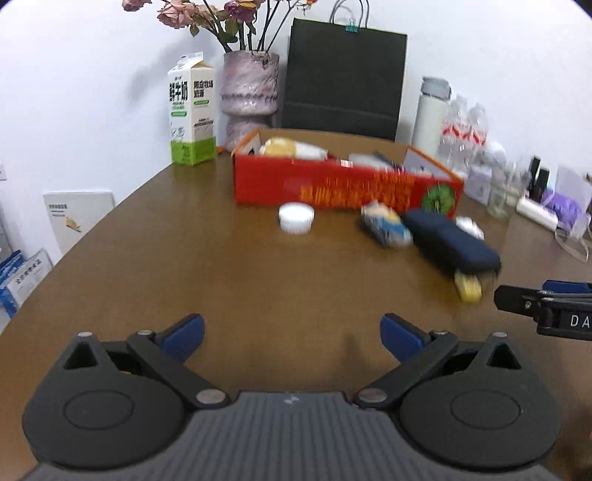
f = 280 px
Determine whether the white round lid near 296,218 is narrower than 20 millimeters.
Nope.
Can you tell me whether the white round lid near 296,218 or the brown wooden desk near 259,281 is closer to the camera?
Going with the brown wooden desk.
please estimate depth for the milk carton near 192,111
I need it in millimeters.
Estimated at 450 millimeters.
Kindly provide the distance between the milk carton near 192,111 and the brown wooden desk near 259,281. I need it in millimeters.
My estimate is 389 millimeters.
